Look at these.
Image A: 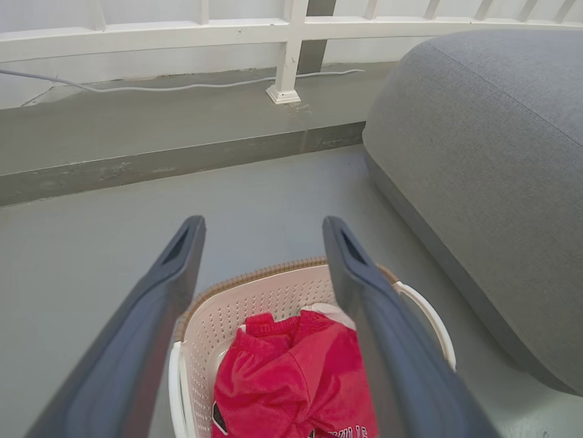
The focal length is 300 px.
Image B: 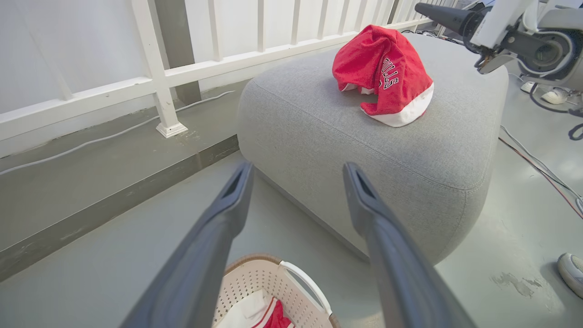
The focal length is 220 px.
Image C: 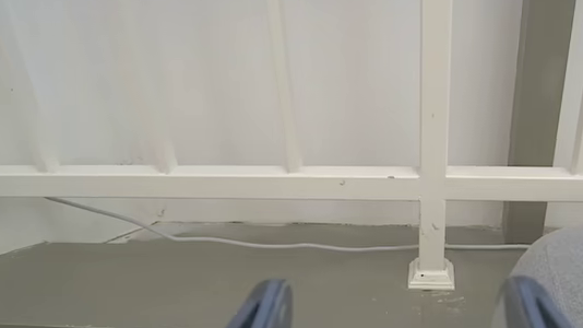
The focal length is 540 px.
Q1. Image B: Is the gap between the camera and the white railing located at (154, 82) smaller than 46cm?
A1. No

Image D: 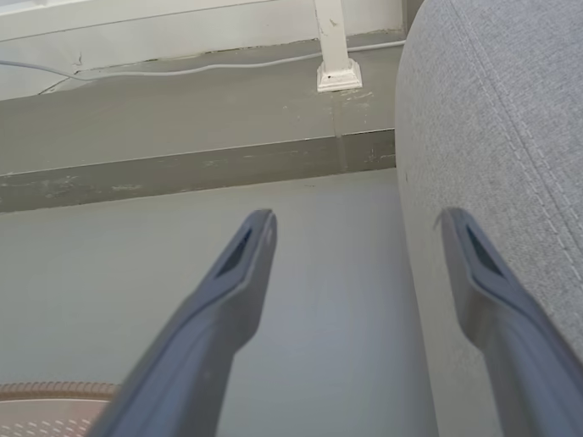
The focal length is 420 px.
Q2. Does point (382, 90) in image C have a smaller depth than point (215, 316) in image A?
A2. No

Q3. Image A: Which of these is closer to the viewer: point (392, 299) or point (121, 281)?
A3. Point (392, 299)

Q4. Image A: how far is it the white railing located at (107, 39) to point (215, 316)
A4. Approximately 52.2cm

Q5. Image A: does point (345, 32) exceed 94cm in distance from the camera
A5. No

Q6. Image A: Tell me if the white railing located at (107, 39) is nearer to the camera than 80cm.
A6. Yes

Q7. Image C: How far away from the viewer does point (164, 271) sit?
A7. Approximately 92.4cm

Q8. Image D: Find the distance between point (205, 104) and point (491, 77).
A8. Approximately 56.3cm

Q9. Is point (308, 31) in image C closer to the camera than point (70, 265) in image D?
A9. No

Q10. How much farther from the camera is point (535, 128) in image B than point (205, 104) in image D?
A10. 54.8cm

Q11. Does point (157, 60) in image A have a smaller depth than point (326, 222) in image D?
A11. No

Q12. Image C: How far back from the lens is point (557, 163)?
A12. Approximately 87.1cm

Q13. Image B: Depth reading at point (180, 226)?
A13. Approximately 55.6cm

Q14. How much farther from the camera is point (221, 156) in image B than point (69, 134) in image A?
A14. 17.8cm

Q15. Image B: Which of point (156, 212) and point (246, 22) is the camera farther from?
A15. Point (246, 22)

